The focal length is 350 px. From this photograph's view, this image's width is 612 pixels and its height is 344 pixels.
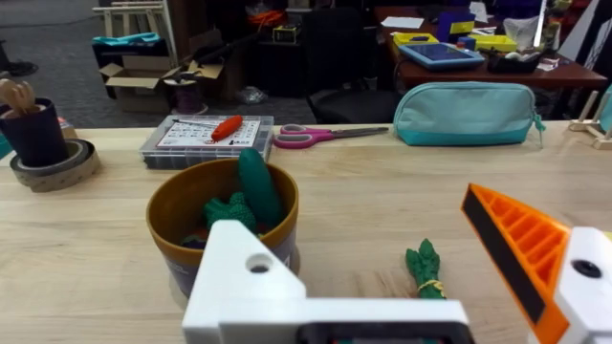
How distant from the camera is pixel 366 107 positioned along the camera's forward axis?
1.809 m

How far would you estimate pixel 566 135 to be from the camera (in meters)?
0.624

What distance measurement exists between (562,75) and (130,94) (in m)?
2.954

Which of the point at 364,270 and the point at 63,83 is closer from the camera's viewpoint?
the point at 364,270

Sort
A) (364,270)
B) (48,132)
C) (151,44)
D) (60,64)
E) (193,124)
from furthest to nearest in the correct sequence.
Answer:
(60,64), (151,44), (193,124), (48,132), (364,270)

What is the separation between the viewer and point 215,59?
299.3cm

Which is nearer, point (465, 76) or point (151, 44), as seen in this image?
point (465, 76)

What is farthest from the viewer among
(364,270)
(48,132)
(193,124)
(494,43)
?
(494,43)

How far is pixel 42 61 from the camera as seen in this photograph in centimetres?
403.6

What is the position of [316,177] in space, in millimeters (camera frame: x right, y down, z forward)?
(21, 3, 523)

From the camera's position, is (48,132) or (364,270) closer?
(364,270)

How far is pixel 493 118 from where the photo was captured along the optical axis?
0.574 m

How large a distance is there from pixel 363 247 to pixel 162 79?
284.8 cm

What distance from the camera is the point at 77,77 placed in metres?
3.621

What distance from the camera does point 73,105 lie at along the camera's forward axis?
10.080 ft

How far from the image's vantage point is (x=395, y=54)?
4.804ft

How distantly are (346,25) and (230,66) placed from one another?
1273 millimetres

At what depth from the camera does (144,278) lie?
368mm

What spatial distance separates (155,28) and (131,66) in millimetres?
404

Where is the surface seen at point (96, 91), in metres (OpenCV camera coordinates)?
(-1.988, -0.809, 3.340)

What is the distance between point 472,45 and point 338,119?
0.667m

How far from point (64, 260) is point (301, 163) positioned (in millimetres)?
331

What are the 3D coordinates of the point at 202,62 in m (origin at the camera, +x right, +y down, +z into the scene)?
(-0.864, -0.967, 2.979)
